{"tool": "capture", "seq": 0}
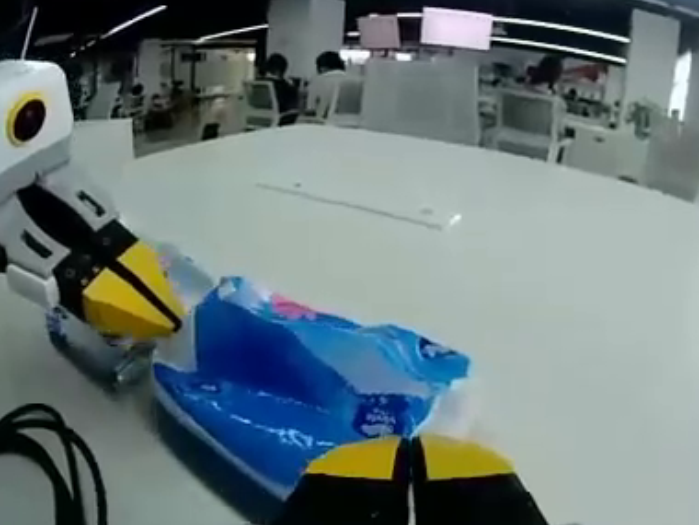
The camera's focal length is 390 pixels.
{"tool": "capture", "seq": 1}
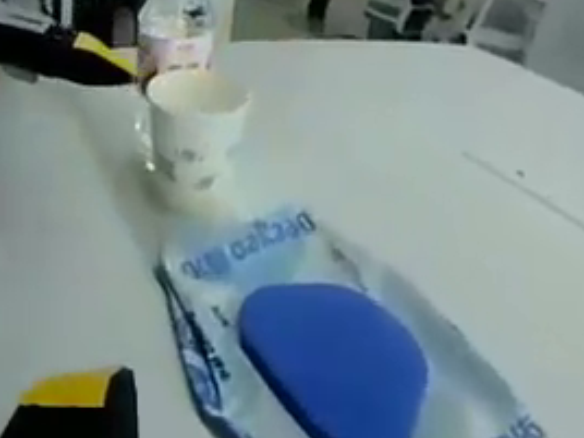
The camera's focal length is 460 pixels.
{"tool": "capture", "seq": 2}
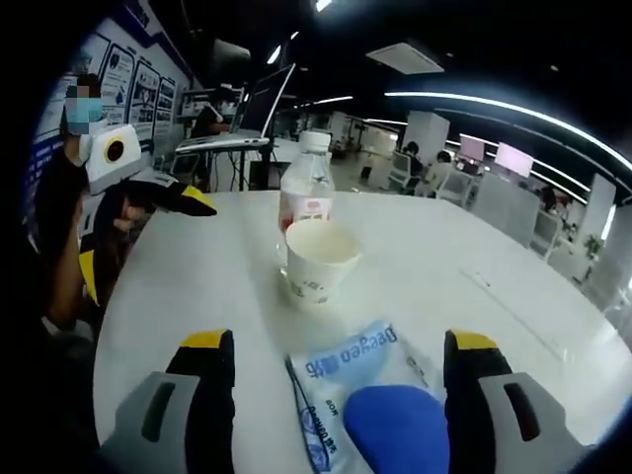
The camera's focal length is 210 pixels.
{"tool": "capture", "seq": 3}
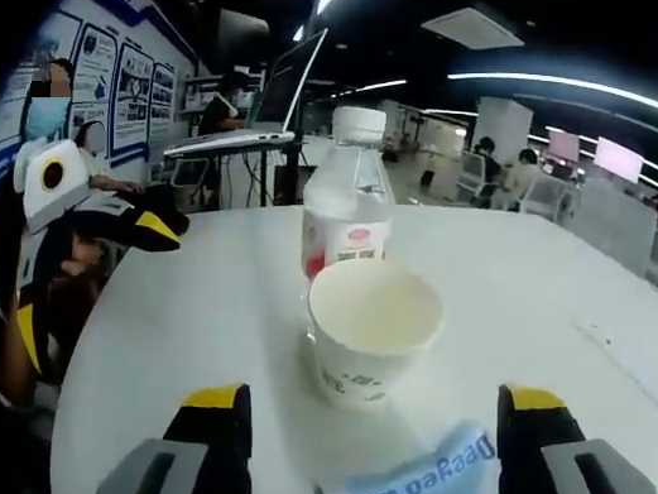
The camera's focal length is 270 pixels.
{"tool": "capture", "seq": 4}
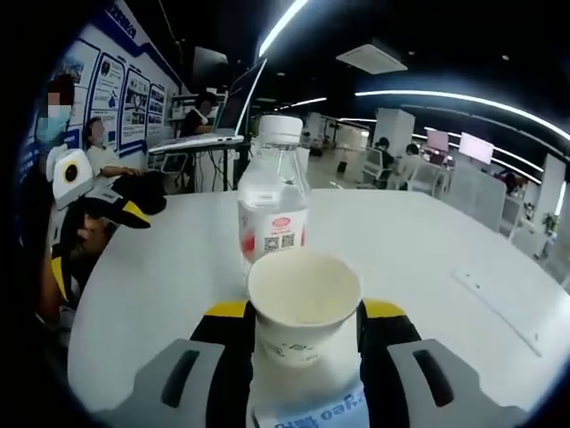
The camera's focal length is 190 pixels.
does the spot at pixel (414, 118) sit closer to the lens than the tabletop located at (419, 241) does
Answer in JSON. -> {"answer": false}
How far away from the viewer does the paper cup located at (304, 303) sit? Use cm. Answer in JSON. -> {"answer_cm": 10.7}
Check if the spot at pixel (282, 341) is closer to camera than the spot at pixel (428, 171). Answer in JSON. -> {"answer": true}
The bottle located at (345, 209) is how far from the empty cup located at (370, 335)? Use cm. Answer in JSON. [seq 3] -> {"answer_cm": 7.7}
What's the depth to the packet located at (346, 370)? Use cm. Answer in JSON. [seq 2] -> {"answer_cm": 15.5}
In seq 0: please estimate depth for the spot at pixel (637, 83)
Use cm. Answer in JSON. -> {"answer_cm": 364.3}
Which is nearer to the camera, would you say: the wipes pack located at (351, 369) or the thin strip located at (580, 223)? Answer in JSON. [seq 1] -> {"answer": "wipes pack"}
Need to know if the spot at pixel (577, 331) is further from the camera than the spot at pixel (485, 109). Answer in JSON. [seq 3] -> {"answer": false}
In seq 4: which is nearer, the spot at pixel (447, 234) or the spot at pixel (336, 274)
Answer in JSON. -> {"answer": "spot at pixel (336, 274)"}
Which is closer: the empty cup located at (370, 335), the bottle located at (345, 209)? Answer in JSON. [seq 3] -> {"answer": "empty cup"}
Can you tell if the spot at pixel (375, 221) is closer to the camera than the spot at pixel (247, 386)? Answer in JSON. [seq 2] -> {"answer": false}
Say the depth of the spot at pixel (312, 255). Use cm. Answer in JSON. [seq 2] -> {"answer_cm": 17.7}
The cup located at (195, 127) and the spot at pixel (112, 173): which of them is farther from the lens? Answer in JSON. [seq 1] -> {"answer": "spot at pixel (112, 173)"}
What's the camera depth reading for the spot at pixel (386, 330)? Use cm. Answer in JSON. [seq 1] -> {"answer_cm": 23.4}
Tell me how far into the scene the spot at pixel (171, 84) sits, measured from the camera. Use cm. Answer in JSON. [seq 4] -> {"answer_cm": 283.6}
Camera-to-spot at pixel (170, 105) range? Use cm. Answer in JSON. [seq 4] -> {"answer_cm": 308.6}
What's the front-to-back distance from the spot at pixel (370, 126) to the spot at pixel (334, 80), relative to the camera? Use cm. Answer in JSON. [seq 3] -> {"answer_cm": 478.4}
